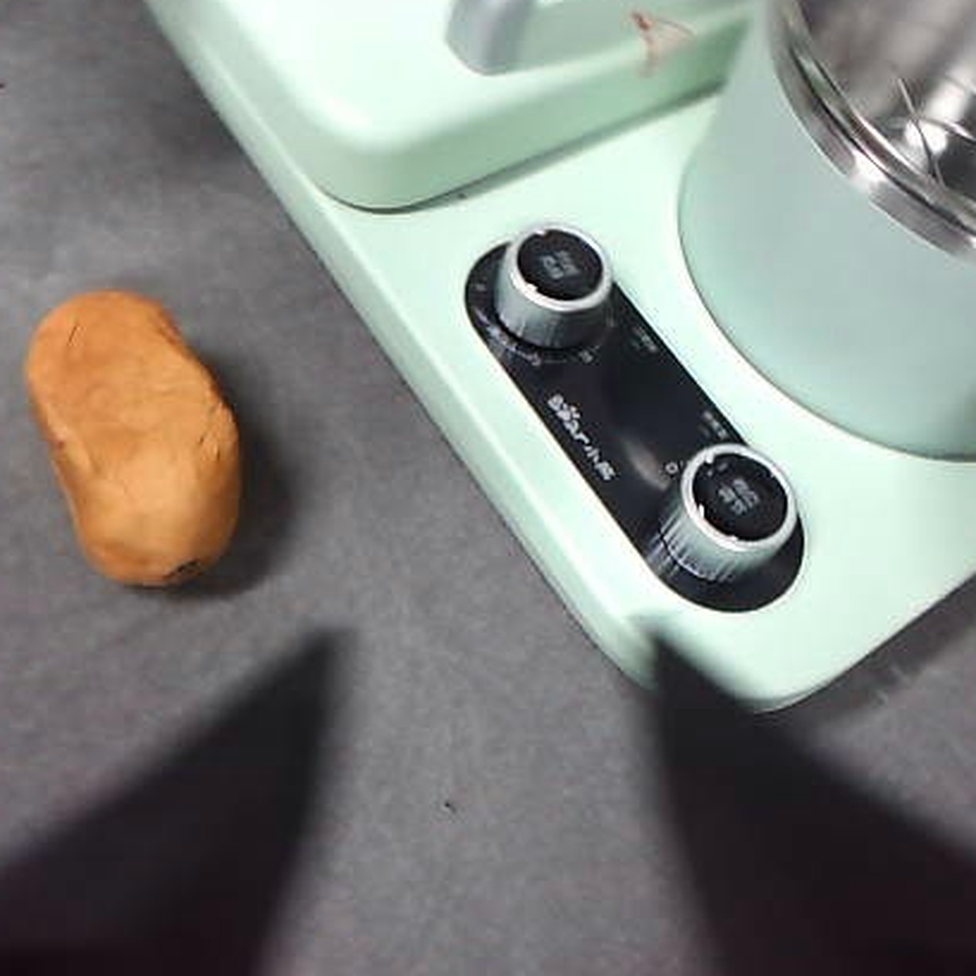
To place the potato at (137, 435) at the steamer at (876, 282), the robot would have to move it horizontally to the right in the image.
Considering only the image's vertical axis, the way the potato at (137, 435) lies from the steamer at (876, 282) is down.
